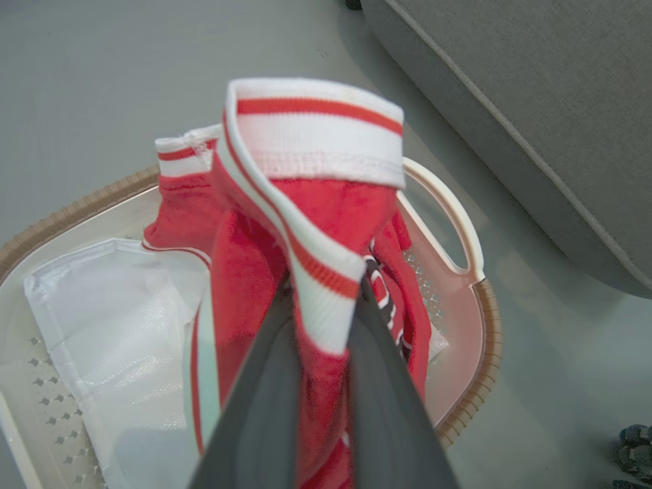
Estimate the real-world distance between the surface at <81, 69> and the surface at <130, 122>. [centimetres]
9.8 cm
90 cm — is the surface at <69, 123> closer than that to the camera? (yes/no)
Yes.
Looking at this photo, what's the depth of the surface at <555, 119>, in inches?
The camera is 12.1 in from the surface at <555, 119>.
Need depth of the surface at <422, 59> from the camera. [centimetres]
That's 39.1 cm.
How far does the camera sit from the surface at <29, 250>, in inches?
Depth: 7.1 in.
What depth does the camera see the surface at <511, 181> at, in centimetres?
It's about 40.4 cm away.
